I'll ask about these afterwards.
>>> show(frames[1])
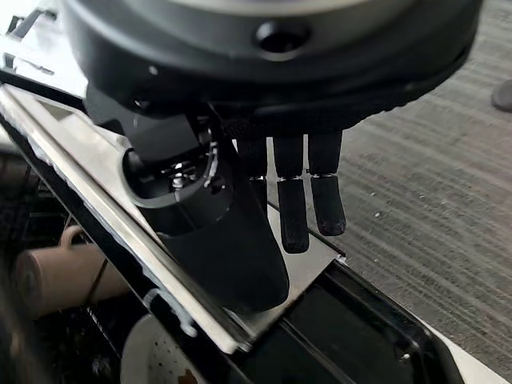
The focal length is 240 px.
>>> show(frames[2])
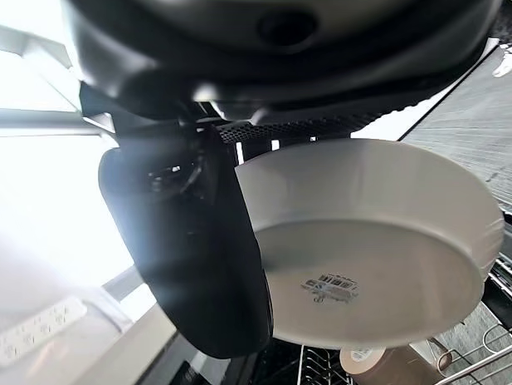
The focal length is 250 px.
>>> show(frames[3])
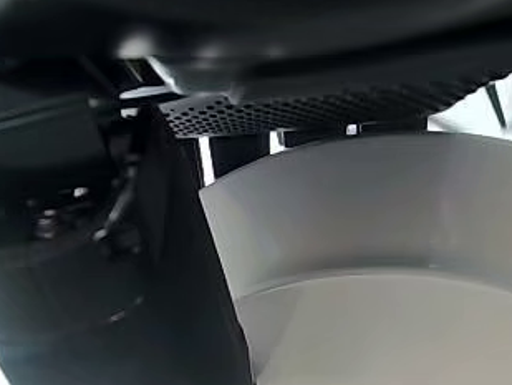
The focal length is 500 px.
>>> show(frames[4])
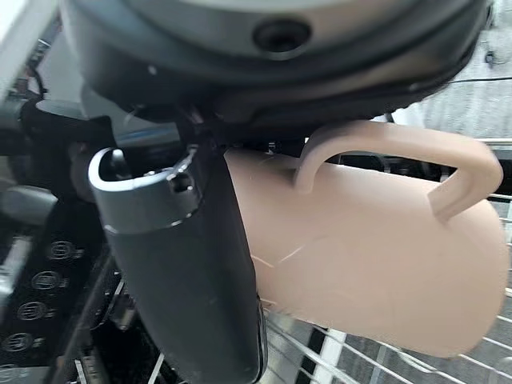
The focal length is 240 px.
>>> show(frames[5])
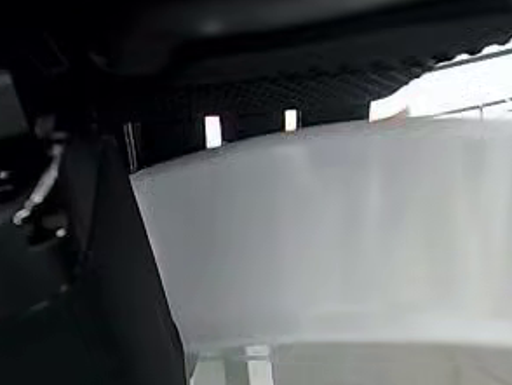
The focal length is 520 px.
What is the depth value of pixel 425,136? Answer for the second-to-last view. I'd estimate 71mm.
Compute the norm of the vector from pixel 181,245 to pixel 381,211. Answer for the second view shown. Just about 70mm.
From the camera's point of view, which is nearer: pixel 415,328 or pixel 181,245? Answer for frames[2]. Pixel 181,245 is nearer.
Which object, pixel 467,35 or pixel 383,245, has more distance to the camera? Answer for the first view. Pixel 383,245 is farther.
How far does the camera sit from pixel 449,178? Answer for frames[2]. It's about 98mm away.
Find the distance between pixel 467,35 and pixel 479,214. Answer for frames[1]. It's about 620mm.
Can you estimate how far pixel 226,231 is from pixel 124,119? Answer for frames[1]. 39mm
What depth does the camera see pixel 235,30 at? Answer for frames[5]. I'd estimate 54mm.
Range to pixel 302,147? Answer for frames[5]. It's roughly 87mm from the lens.
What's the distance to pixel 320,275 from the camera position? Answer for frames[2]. Approximately 129mm.
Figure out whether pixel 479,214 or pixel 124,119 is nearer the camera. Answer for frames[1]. The closer one is pixel 124,119.
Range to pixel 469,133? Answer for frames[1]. Approximately 508mm.
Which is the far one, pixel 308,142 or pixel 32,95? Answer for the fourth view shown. I'd go with pixel 32,95.
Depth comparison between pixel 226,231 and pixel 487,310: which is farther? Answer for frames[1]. Probably pixel 487,310.
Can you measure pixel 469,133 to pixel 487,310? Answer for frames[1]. Approximately 368mm.
